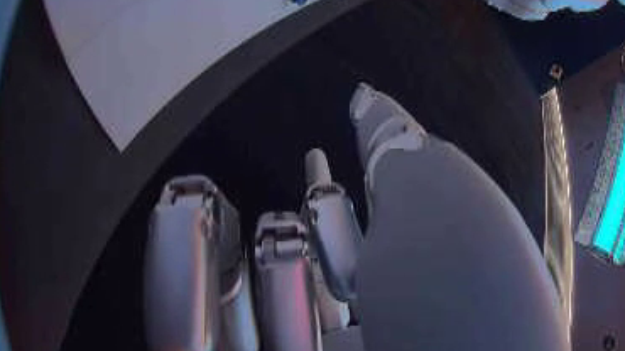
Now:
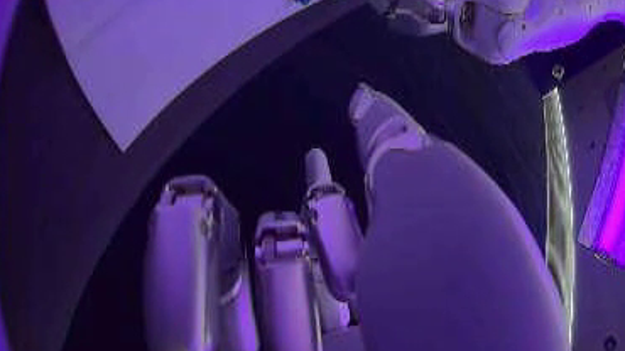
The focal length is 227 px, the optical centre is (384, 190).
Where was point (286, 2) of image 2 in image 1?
[282, 3]
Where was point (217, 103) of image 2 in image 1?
[214, 104]
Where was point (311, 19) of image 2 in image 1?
[308, 19]
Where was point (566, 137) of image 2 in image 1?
[564, 137]
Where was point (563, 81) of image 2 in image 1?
[561, 81]
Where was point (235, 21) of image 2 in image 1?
[232, 21]
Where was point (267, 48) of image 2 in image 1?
[264, 48]
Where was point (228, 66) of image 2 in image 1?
[226, 67]
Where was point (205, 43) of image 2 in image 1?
[202, 43]
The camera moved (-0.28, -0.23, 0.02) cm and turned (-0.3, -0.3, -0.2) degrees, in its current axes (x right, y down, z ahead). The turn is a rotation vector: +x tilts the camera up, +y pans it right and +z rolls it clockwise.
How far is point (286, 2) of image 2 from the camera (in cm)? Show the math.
Same point in image 1: (282, 3)
Lens distortion: too large to triangulate
Depth by eye ≈ 22.8 cm
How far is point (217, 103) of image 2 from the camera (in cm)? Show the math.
Same point in image 1: (214, 104)
Lens distortion: too large to triangulate
Depth by eye ≈ 24.9 cm
